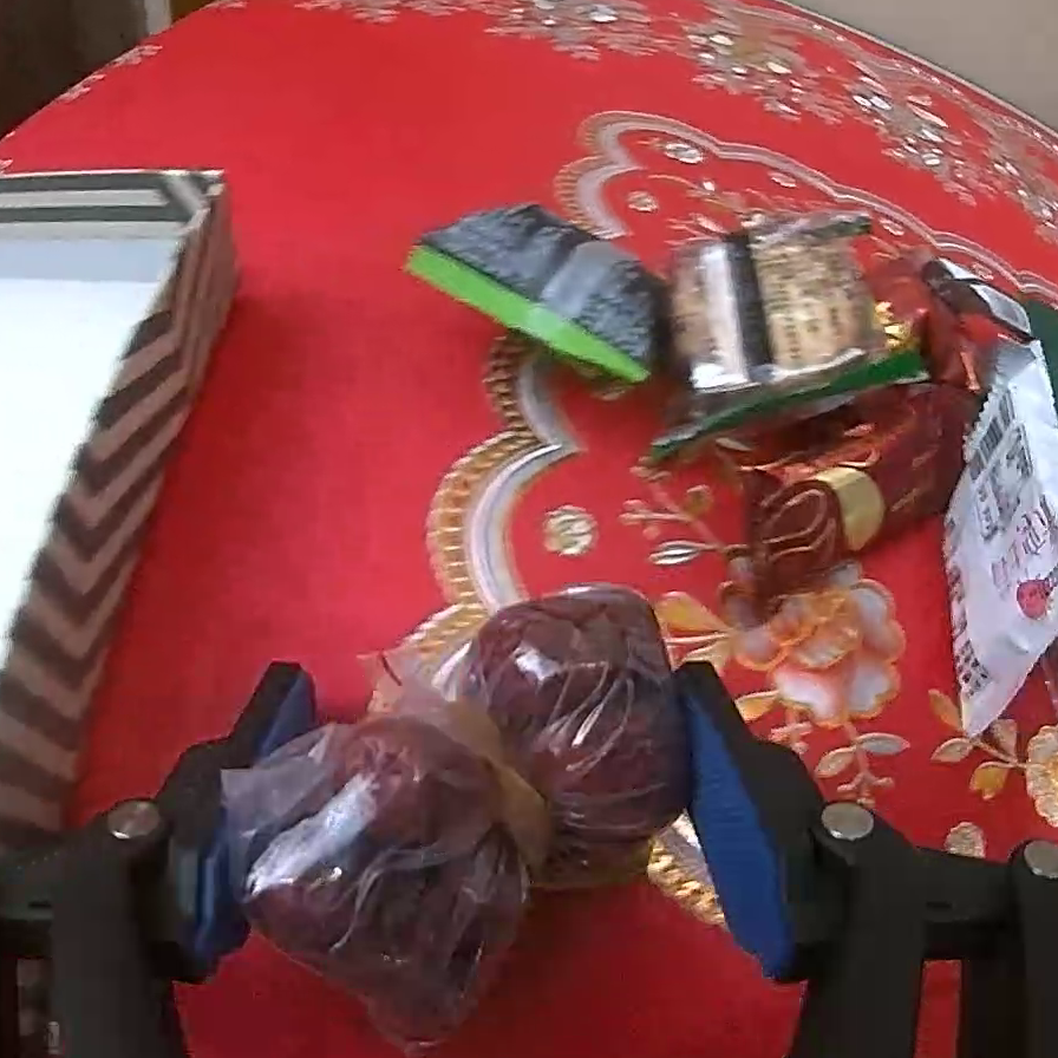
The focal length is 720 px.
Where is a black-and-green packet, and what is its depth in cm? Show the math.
Location: (546, 289)
Opposite edges: (444, 226), (669, 344)
Size in pixels = sqrt((669 - 444)^2 + (344 - 226)^2) = 254 px
Physical size ≈ 5.8 cm
Distance from the camera = focal length * physical size / size in pixels = 720 * 5.8 / 254 = 16.4 cm
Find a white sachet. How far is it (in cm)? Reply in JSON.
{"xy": [1016, 550], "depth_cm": 12.5}
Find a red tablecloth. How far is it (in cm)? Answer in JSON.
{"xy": [356, 172], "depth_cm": 21.9}
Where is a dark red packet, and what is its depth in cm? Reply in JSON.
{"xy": [828, 502], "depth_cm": 14.3}
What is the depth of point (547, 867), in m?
0.095
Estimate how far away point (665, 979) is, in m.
0.105
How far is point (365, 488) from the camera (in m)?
0.154
